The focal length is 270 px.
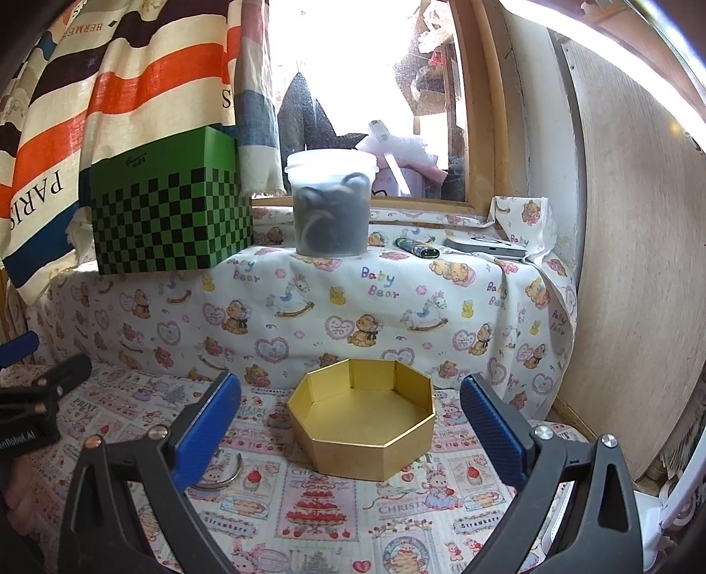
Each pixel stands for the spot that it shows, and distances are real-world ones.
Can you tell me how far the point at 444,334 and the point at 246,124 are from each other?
0.301m

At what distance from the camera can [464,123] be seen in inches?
13.96

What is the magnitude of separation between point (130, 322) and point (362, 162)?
1.078ft

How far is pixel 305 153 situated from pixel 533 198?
0.279 m

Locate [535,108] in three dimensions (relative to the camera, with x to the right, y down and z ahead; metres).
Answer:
(0.280, -0.287, 0.259)

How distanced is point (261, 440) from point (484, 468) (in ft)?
0.636

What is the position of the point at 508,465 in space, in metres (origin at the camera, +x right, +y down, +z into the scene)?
(0.049, 0.052, 0.062)

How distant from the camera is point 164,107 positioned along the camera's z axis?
9.52 inches

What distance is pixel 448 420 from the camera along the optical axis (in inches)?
9.38

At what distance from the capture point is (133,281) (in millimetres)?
239

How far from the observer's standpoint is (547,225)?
25.7 centimetres

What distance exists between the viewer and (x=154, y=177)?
18.5 centimetres

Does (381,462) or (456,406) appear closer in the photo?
(381,462)

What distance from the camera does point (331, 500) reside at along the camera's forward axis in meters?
0.152

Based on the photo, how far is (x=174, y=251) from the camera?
8.38 inches

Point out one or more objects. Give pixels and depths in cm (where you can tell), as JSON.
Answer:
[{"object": "lidded plastic tub", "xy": [331, 203], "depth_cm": 24.2}, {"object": "wall", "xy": [640, 265]}, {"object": "silver bangle", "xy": [225, 475]}, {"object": "gold octagonal box", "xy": [364, 426], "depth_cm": 22.5}, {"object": "lighter", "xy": [417, 248], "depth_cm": 26.9}, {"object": "green checkered box", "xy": [170, 212], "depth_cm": 19.9}]

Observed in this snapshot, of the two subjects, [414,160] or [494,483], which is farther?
[414,160]

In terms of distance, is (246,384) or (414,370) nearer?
(414,370)
